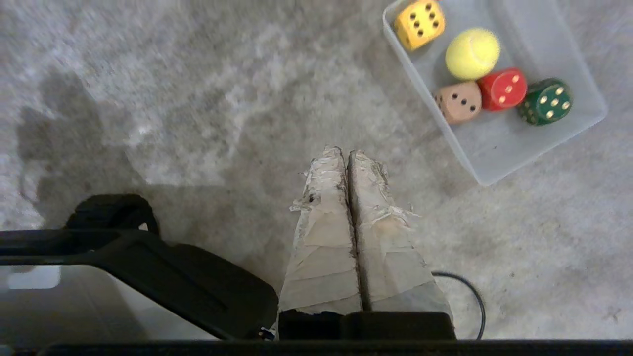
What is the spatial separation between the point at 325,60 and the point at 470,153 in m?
0.262

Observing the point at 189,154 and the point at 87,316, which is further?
the point at 189,154

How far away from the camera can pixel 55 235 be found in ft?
1.066

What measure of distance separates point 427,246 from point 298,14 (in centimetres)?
41.5

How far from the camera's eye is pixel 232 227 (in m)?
0.539

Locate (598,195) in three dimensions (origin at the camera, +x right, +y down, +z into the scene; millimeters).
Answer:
(452, 25, 505)

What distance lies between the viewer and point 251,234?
1.773 feet

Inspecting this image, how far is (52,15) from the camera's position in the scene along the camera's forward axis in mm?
470

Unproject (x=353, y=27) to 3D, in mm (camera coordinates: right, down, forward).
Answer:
(52, -219, 455)

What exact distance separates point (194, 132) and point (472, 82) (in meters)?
0.415

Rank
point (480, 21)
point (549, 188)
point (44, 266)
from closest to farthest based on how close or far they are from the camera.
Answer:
point (44, 266), point (480, 21), point (549, 188)

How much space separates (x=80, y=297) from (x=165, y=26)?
378 millimetres

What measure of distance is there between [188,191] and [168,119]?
0.387ft

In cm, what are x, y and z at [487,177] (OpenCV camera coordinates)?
(23.8, -0.3, 44.0)

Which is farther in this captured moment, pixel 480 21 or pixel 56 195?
pixel 56 195

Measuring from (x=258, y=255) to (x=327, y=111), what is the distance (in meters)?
0.271

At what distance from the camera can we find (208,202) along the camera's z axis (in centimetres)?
53.0

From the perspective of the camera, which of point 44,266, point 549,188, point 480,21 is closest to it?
point 44,266

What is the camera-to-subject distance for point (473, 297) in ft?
1.817

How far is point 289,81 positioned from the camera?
0.477 meters

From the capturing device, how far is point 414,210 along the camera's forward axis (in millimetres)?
518

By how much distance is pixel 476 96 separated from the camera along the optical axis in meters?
0.421

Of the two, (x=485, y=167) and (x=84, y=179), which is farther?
(x=84, y=179)
